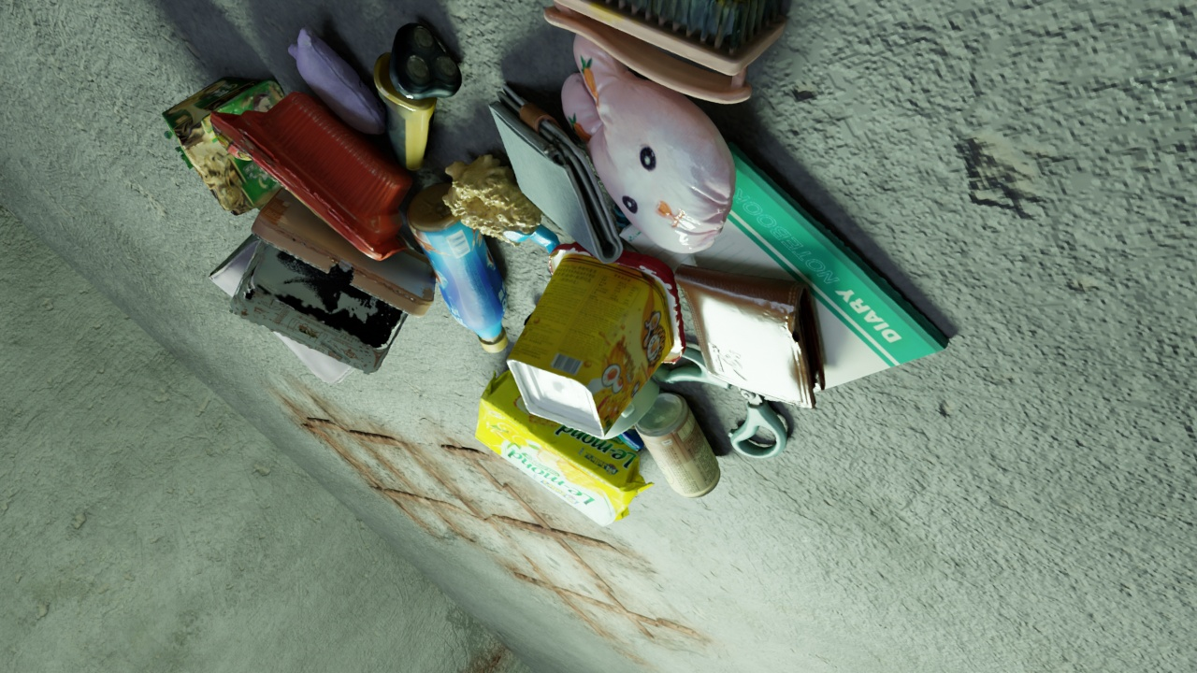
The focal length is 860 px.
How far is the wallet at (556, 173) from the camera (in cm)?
64.5
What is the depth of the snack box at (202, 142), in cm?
90.7
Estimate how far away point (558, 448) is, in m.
1.058
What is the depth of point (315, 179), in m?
0.753
